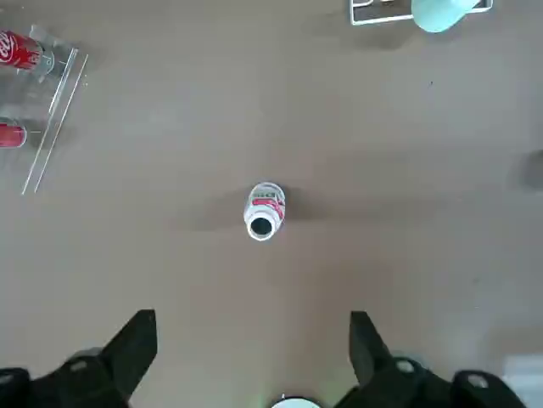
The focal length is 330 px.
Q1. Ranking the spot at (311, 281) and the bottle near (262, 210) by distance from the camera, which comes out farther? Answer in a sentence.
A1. That would be the spot at (311, 281).

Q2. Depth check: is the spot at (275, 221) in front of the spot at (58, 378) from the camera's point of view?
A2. No

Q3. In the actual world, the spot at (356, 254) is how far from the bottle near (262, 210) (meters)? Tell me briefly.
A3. About 0.283 m.

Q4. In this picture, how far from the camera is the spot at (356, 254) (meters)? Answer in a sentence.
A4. I'd estimate 0.652 m.

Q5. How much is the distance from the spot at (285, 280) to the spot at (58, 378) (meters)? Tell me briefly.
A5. About 0.590 m apart.

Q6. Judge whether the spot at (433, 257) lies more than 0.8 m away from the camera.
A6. No

